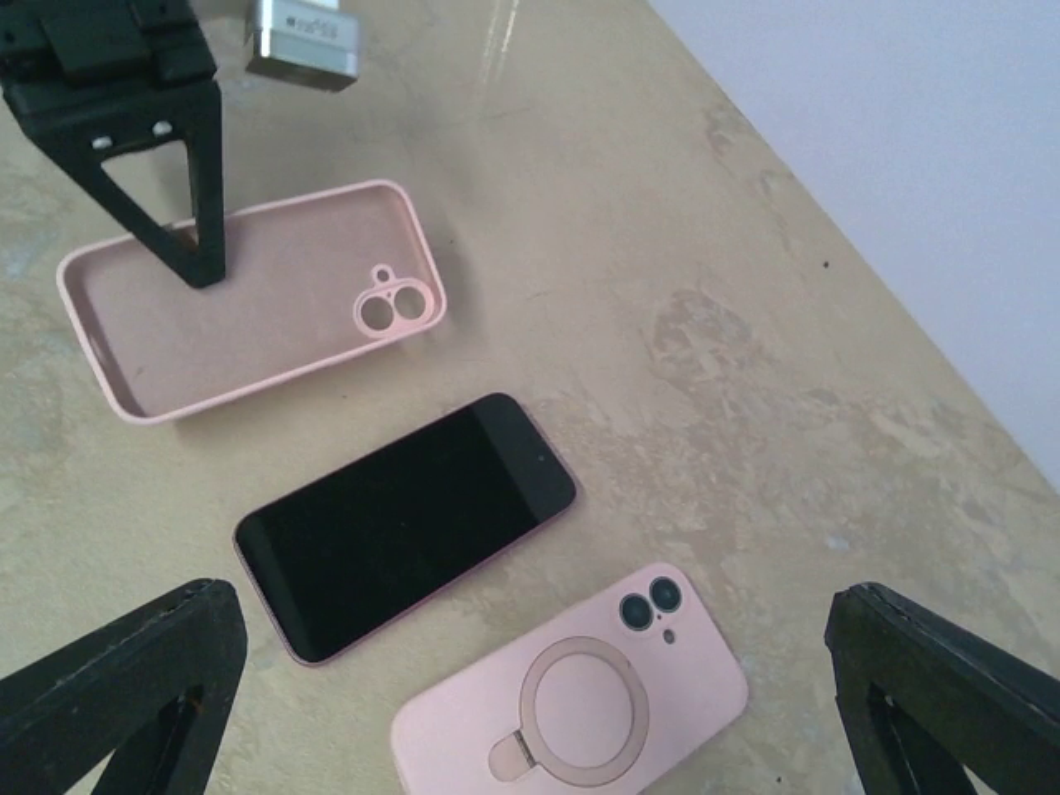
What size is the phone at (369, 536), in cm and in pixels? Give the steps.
True size ≈ 14.5 cm
Opposite edges: (263, 601), (540, 435)
Size in pixels = √((540 - 263)² + (601 - 435)²) = 323 px
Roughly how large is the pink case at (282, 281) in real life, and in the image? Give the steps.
True size ≈ 15.4 cm
Opposite edges: (82, 349), (423, 235)
Size in pixels = √((423 - 82)² + (349 - 235)²) = 360 px
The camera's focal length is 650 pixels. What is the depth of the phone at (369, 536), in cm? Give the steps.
Depth = focal length × true size / size in pixels = 650 × 14.5 / 323 = 29.2 cm
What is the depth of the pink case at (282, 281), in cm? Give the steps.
Depth = focal length × true size / size in pixels = 650 × 15.4 / 360 = 27.8 cm
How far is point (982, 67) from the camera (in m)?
0.390
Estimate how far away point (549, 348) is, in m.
0.367
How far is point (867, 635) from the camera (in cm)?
8.4
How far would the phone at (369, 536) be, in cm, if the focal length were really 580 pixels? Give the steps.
Depth = focal length × true size / size in pixels = 580 × 14.5 / 323 = 26.0 cm
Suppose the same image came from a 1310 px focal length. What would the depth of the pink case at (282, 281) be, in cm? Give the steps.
Depth = focal length × true size / size in pixels = 1310 × 15.4 / 360 = 56.0 cm
